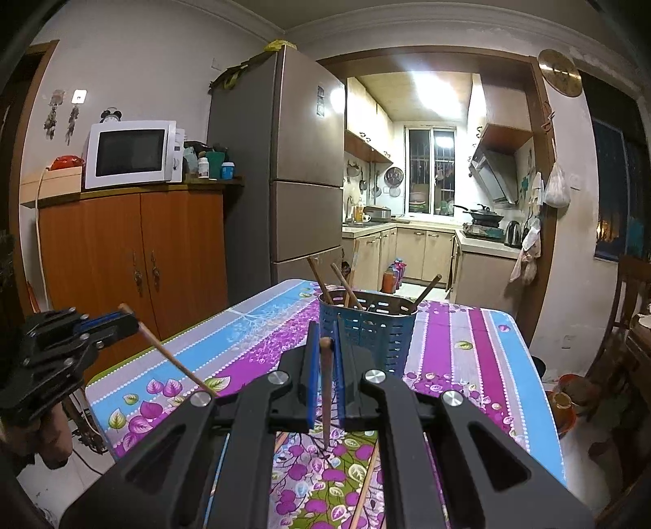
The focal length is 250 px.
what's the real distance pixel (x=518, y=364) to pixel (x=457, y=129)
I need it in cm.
362 cm
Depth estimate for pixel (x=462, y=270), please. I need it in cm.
155 cm
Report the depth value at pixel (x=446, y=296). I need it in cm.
277 cm
